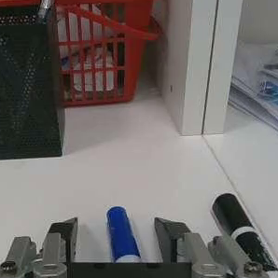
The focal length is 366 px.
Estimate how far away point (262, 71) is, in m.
0.354
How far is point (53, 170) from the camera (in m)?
0.288
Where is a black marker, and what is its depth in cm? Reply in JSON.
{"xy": [241, 230], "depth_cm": 20.3}
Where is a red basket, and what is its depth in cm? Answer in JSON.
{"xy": [85, 24], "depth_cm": 33.2}
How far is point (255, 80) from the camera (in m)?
0.358
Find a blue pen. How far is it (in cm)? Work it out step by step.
Pixel: (123, 235)
Edge pixels: (109, 237), (133, 233)
Size in the image = √((133 − 109)² + (237 − 233)²) = 24 px
Real size ≈ 1.3 cm
Distance = focal length × real size ÷ size in the image = 366 × 1.3 ÷ 24 = 19.8 cm
